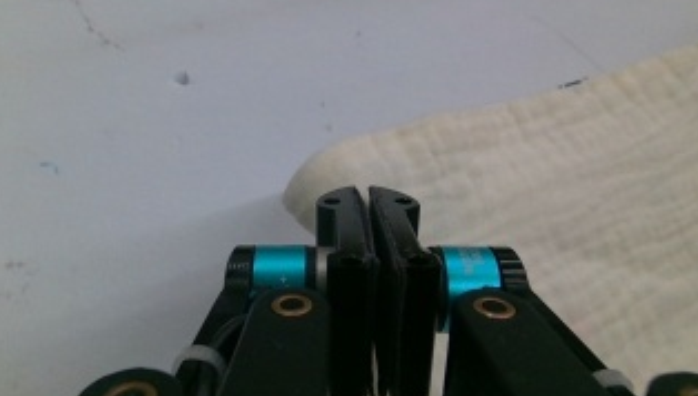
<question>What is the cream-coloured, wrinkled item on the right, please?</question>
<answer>A piece of cloth.</answer>
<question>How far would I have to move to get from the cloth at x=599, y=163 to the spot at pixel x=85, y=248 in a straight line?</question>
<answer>18.8 centimeters</answer>
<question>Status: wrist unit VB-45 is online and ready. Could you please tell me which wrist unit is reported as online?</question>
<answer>VB-45</answer>
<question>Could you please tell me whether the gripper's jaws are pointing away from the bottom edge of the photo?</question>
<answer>Yes, they point upward from the bottom edge.</answer>
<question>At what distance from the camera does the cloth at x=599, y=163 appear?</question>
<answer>19.8 centimeters</answer>
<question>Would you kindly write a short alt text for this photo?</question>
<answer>A robot gripper over a pale, marked surface with some fabric on it.</answer>
